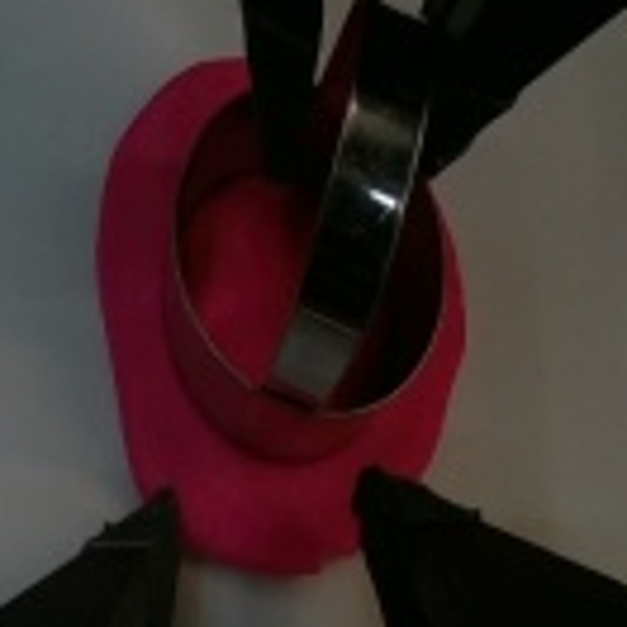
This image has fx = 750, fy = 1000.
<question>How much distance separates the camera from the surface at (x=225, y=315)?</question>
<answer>Roughly 0.169 m</answer>
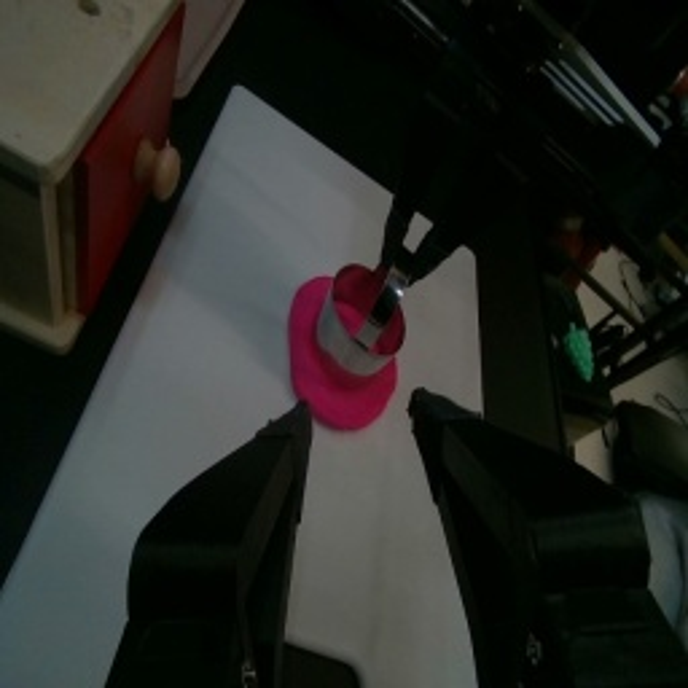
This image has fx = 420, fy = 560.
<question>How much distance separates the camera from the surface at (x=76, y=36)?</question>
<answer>Roughly 0.174 m</answer>
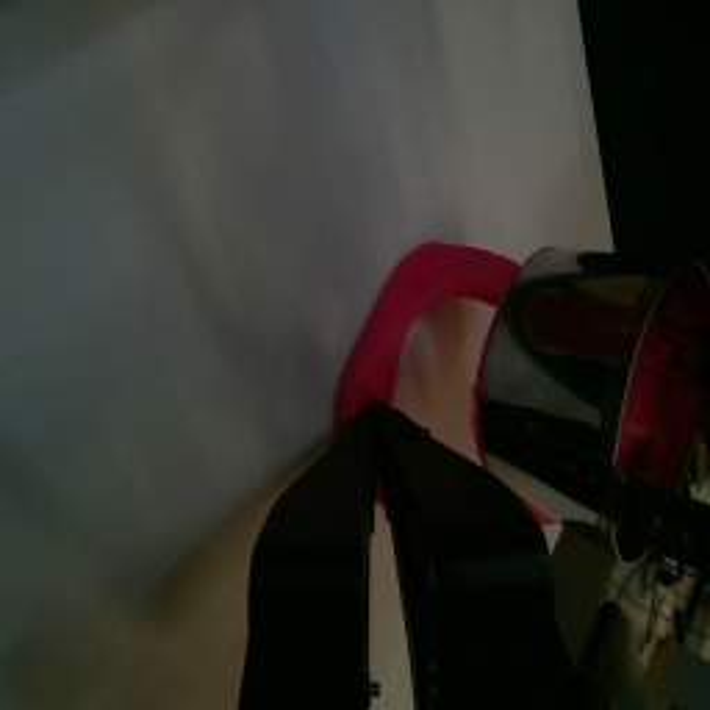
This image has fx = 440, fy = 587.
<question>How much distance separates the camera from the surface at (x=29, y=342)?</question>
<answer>Roughly 0.096 m</answer>
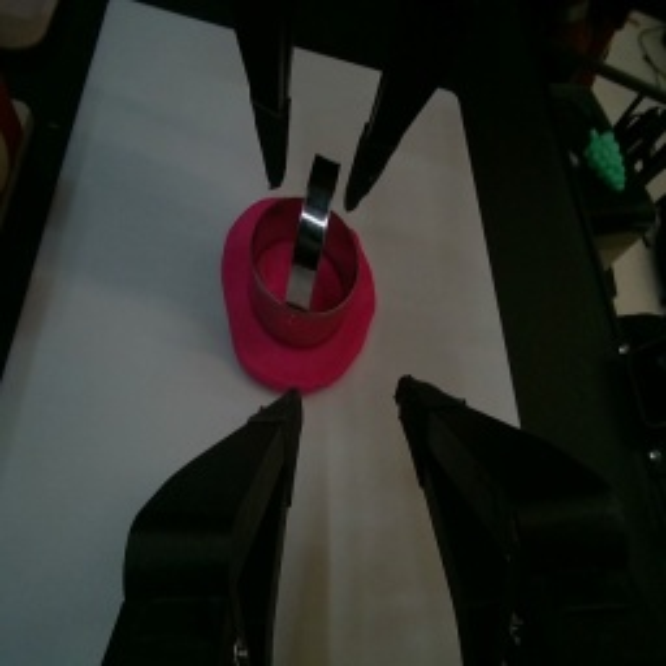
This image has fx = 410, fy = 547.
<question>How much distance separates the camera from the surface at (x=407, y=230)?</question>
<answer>Roughly 0.291 m</answer>
